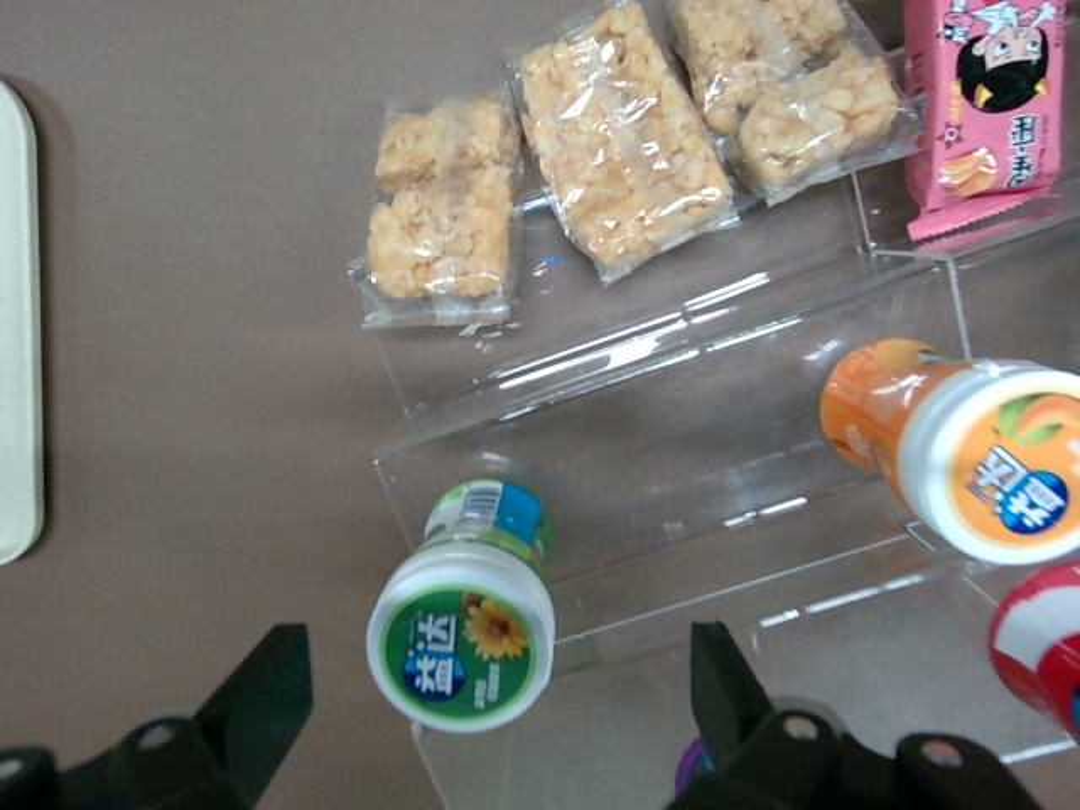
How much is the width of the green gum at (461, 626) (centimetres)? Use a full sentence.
Side to side, the width of the green gum at (461, 626) is about 5.1cm.
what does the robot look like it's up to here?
It looks like it's picking or placing snacks and gum bottles on a clear display rack.
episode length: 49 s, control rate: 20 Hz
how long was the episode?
49 s
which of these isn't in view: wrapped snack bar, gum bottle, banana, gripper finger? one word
Banana
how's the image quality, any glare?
Evenly lit and a bit soft, with bright glare on the clear plastic and wrappers.
